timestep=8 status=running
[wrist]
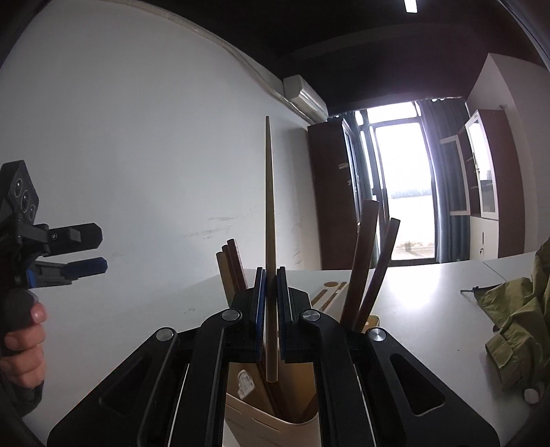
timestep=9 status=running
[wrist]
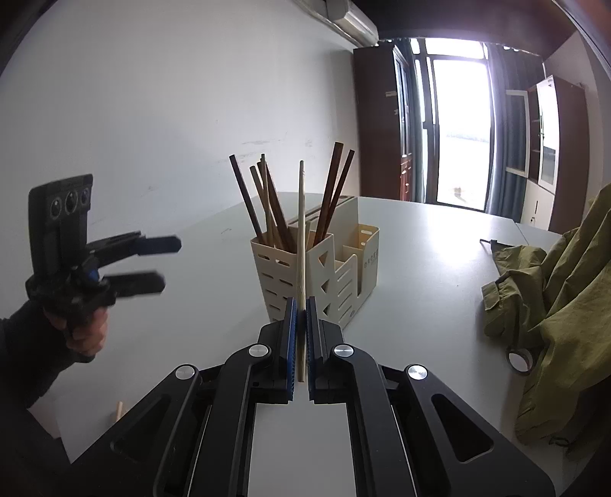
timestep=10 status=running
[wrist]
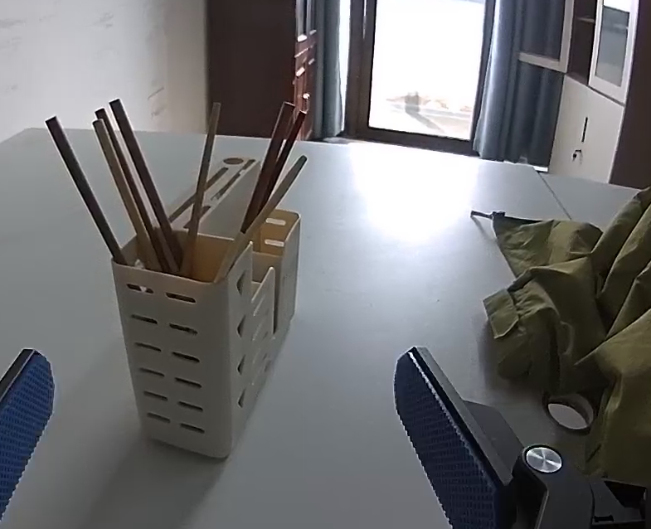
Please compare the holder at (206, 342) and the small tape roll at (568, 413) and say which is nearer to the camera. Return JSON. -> {"value": "holder"}
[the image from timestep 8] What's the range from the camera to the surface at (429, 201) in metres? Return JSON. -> {"value_m": 2.45}
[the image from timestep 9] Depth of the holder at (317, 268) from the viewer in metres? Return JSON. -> {"value_m": 0.24}
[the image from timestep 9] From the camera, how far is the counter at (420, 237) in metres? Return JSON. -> {"value_m": 0.58}
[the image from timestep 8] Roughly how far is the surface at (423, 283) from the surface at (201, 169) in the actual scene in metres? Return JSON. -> {"value_m": 1.06}
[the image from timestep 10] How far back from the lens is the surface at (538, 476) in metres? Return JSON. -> {"value_m": 0.08}
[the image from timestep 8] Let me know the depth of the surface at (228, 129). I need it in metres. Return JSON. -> {"value_m": 1.19}
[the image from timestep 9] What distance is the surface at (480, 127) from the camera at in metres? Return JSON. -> {"value_m": 2.05}
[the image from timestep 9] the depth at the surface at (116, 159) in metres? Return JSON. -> {"value_m": 0.58}
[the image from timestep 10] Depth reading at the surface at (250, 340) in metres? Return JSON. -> {"value_m": 0.36}
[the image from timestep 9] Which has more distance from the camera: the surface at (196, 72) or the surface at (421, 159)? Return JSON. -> {"value": "surface at (421, 159)"}
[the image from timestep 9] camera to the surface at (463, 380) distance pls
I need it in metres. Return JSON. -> {"value_m": 0.22}
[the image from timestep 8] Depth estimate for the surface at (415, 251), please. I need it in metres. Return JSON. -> {"value_m": 2.67}
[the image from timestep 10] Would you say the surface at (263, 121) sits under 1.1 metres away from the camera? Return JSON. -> {"value": false}
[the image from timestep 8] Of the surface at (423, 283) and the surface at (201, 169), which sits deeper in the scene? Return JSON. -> {"value": "surface at (201, 169)"}
